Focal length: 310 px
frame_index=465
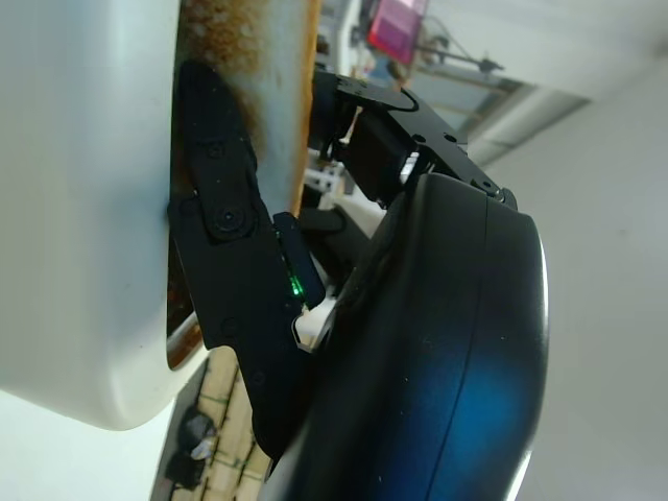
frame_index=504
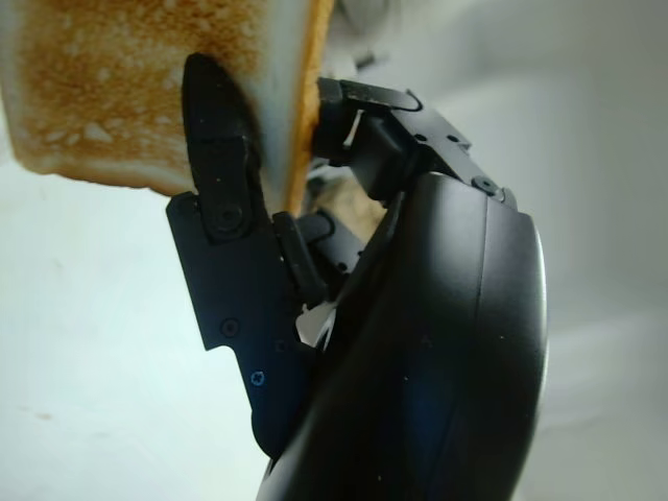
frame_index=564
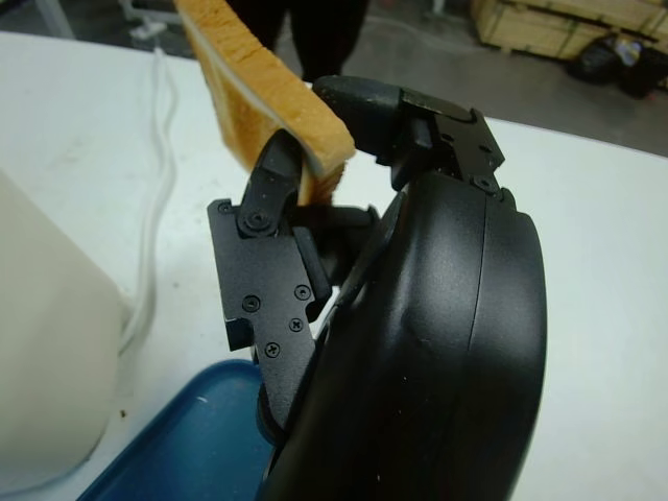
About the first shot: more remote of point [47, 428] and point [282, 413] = point [47, 428]
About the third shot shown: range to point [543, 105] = 182.9 cm
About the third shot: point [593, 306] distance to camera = 28.8 cm
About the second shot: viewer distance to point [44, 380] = 24.0 cm
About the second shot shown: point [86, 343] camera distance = 27.9 cm
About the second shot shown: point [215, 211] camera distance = 7.7 cm
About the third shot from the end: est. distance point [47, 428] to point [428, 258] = 37.2 cm
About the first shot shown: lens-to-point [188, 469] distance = 256.9 cm
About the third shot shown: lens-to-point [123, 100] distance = 36.9 cm
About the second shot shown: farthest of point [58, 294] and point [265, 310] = point [58, 294]
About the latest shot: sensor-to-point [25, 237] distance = 13.6 cm
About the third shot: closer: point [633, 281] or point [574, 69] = point [633, 281]
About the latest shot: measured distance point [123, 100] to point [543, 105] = 220.2 cm
